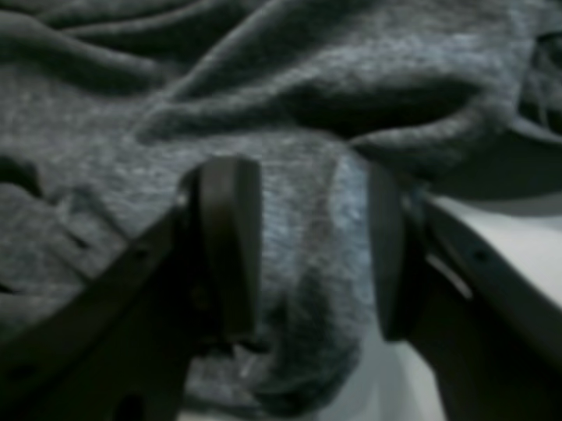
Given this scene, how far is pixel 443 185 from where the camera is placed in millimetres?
157

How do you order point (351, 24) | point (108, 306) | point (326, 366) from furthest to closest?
point (351, 24), point (326, 366), point (108, 306)

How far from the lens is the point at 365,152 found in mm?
143

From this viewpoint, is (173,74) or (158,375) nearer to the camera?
(158,375)

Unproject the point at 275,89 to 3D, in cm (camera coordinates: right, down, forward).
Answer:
(-0.1, -4.2, 14.9)

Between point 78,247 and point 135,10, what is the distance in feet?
0.314

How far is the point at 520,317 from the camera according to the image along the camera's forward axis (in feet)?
0.194

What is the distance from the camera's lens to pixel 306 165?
14.5cm

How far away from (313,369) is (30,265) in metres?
0.106

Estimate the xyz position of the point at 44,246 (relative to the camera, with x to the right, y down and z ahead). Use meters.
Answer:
(-0.082, 0.013, 0.156)

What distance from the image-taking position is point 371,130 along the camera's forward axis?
0.146 metres

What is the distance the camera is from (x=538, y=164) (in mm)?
153

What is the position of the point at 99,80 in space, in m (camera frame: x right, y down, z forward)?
(-0.071, -0.051, 0.176)

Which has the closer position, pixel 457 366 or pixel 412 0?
pixel 457 366

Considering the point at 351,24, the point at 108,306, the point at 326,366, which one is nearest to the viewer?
the point at 108,306

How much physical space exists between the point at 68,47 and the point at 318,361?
0.151 m

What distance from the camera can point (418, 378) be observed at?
5.48 inches

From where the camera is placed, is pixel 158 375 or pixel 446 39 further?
pixel 446 39

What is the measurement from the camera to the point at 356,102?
14.1 cm

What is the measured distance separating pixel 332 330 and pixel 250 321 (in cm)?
3.4

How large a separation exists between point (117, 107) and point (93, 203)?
4.2 cm

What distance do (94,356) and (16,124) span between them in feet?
0.500

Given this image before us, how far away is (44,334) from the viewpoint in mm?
63
